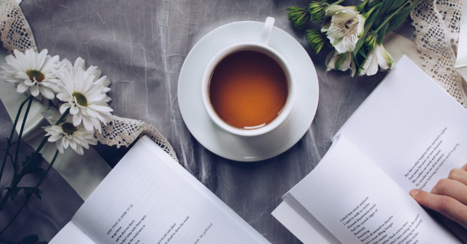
Quick sanity check: the surface at (139, 16) more than 160 mm out from the camera? Answer: yes
distance camera the white teacup
No need to be exact. Answer: about 305 mm
Depth of the white saucer from the viewer? No need to be exact. Answer: about 334 mm
How far off is the saucer rim at (232, 137) from whoever took this picture? No need to be exact. Answer: about 334 mm
From where this photo was taken, how far away is the surface at (133, 114)? No need to be exact. Answer: about 359 mm
Please give distance of the white saucer at (227, 138) from the saucer rim at (232, 137). No need to be exact. Answer: about 6 mm
distance from camera to the surface at (215, 16)? No need to be exact. Answer: about 357 mm
Find the distance between the surface at (151, 202) and the camera. No need to be exact. Answer: about 336 mm
